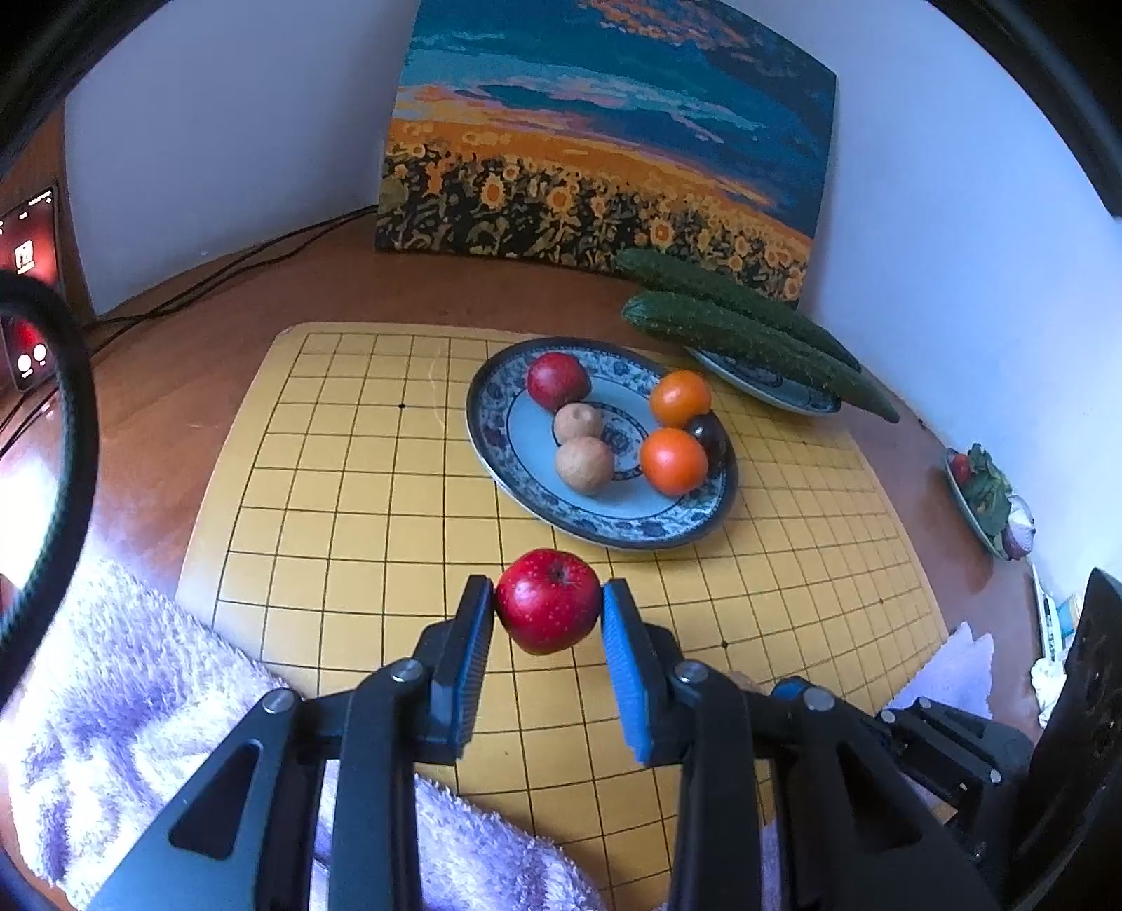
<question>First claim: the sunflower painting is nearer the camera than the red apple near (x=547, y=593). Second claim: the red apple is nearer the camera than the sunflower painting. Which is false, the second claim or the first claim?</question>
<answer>the first claim</answer>
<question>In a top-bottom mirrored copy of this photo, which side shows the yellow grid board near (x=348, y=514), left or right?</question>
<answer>left</answer>
